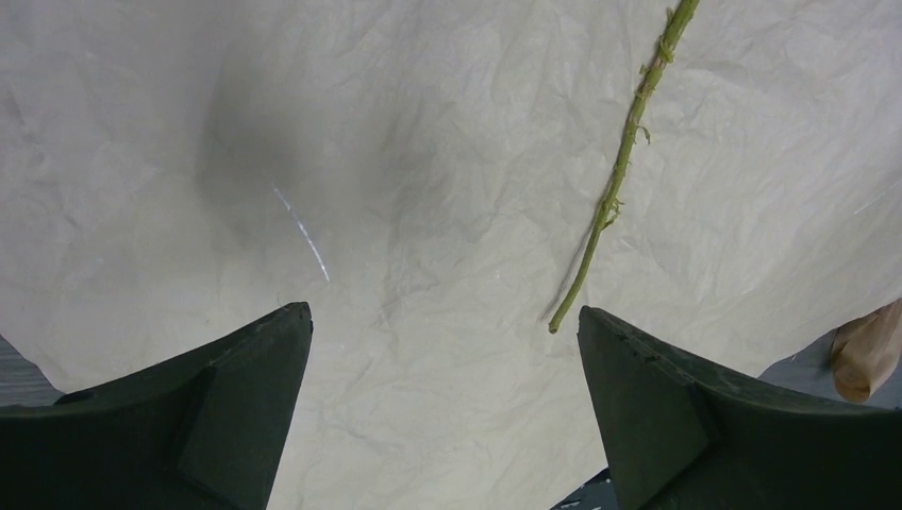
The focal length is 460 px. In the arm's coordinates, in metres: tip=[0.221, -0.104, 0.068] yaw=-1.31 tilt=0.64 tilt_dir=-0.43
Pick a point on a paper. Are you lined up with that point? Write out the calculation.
Paper: pixel (405, 119)
Spot straight below the gripper: (384, 251)
Gap right in the image ≈ 0.012 m
Gap up in the image ≈ 0.055 m
Image right, in the arm's axes = (cos(yaw), sin(yaw)) = (cos(-1.31), sin(-1.31)) = (0.258, -0.966)
Image up, in the arm's axes = (-sin(yaw), cos(yaw)) = (0.966, 0.258)
Move = gap right · image right + gap up · image up = 0.012 · (0.258, -0.966) + 0.055 · (0.966, 0.258) = (0.056, 0.003) m
Target = tip + move = (0.221, -0.104) + (0.056, 0.003) = (0.277, -0.101) m
Length of the move = √(0.056² + 0.003²) = 0.056 m
Lined up (within 0.02 m)? 0.056 ≥ 0.02, so no
